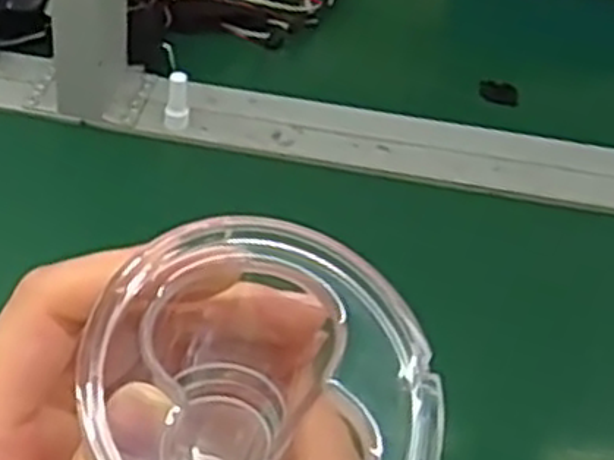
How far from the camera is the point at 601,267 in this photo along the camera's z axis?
0.85 metres

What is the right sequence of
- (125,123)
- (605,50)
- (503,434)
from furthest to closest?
1. (605,50)
2. (503,434)
3. (125,123)

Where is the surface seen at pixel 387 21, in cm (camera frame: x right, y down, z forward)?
(9.5, -25.6, 118.9)

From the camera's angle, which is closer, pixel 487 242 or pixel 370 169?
pixel 370 169

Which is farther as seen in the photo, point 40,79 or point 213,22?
point 213,22

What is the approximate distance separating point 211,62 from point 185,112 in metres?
0.19

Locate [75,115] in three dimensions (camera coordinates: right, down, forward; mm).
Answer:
(-195, -97, 777)

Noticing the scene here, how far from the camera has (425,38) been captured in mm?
1217

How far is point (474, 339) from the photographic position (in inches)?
35.48

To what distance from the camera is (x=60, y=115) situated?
780 mm

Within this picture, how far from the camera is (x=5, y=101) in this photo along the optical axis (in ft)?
2.61

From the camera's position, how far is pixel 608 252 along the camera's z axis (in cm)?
84.8

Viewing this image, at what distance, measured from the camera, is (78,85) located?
76.0 cm

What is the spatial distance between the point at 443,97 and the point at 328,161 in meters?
0.48

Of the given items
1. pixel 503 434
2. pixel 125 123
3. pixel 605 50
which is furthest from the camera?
pixel 605 50

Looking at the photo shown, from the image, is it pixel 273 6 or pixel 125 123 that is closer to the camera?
pixel 125 123

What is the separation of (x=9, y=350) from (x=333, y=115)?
0.67 meters

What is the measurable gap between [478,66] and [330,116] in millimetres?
454

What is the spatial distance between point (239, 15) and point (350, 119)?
18.1cm

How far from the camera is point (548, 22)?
1199 mm

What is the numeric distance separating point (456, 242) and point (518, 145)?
0.11 metres

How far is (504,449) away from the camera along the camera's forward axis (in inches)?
34.30

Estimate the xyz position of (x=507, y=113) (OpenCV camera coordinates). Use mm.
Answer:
(258, -152, 1286)
